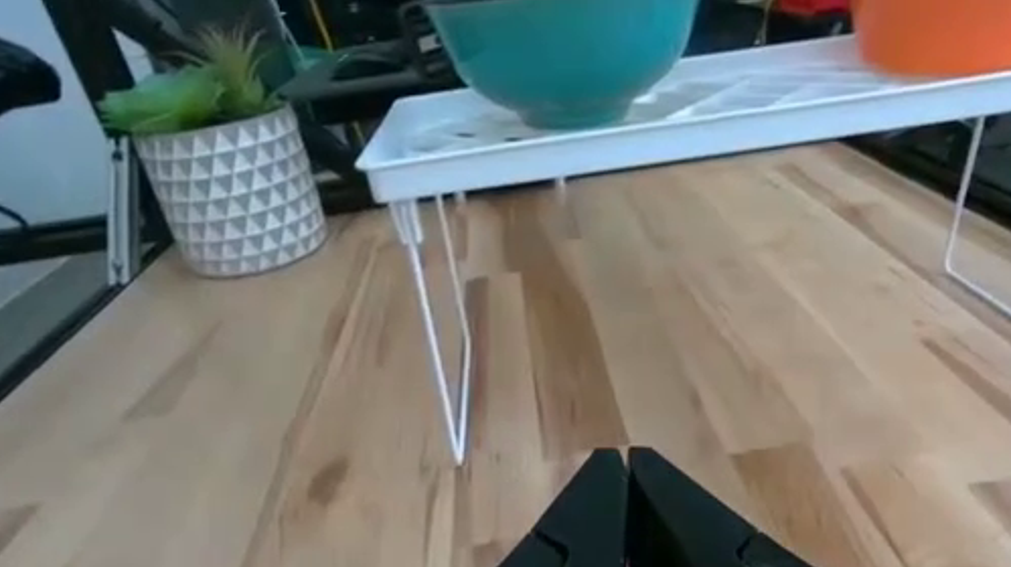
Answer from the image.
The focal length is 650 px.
Is the potted green plant narrow enough to grasp if the fingers open to 300 millimeters? Write 1 for yes and 0 for no.
1
Which is it in the photo: is the white rack at (738, 84) to the left or to the right of the potted green plant?
Right
To get the white rack at (738, 84) over to the potted green plant, would it have to move closer to the camera or farther from the camera?
Farther
